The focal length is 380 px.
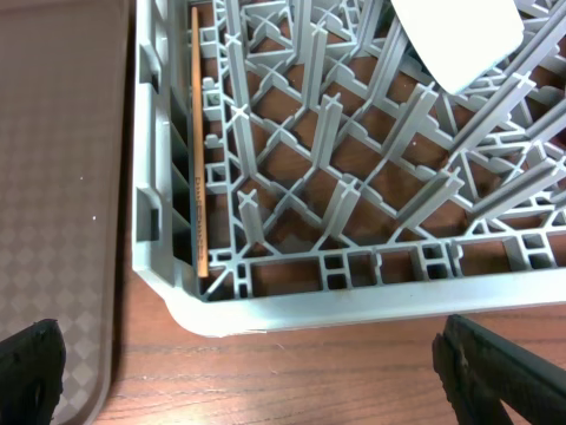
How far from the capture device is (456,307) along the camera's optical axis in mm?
247

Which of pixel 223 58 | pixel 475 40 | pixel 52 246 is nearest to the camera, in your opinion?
pixel 475 40

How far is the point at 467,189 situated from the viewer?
0.936 feet

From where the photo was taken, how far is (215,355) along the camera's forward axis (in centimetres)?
26.2

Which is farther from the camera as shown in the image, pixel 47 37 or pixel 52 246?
pixel 47 37

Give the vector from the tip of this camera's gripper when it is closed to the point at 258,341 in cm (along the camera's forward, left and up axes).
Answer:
(17.2, 0.7, -5.6)

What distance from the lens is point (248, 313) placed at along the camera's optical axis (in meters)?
0.241

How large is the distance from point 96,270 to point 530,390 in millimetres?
276

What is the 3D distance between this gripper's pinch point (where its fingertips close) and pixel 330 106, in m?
0.157

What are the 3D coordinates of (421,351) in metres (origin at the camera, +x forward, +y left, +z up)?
(0.267, -0.092, -0.093)

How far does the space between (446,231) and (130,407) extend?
0.254 m

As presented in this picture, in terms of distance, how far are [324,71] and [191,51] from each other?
0.115 metres

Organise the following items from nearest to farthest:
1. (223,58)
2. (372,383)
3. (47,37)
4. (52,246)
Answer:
(372,383)
(52,246)
(223,58)
(47,37)

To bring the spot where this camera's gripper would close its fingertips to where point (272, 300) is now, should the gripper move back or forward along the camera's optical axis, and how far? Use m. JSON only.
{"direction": "forward", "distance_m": 0.150}

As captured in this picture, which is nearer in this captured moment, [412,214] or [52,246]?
[412,214]

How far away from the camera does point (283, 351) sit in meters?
0.265

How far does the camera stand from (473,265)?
27.8 centimetres

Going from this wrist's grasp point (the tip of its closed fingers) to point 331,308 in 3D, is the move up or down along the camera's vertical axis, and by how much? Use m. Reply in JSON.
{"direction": "down", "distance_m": 0.026}

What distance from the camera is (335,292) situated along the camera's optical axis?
0.247 meters

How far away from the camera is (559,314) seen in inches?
10.92

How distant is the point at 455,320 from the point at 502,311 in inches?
8.55

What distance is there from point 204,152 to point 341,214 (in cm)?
12.9

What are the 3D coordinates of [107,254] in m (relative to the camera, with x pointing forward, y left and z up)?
(0.279, 0.134, -0.032)

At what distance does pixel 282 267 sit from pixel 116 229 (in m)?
0.130

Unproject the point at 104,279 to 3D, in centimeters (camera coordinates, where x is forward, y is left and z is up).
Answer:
(27.4, 13.4, -5.0)

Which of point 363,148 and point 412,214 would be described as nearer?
point 412,214

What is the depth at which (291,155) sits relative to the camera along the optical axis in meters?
0.308
